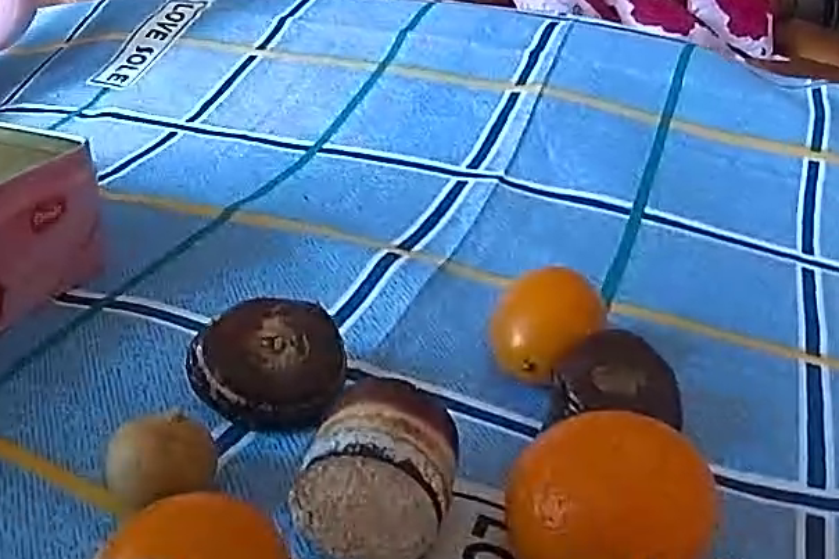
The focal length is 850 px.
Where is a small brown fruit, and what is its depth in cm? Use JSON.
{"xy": [161, 459], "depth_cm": 18.9}
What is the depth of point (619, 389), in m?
0.219
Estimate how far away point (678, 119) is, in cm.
39.9
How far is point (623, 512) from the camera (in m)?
0.167
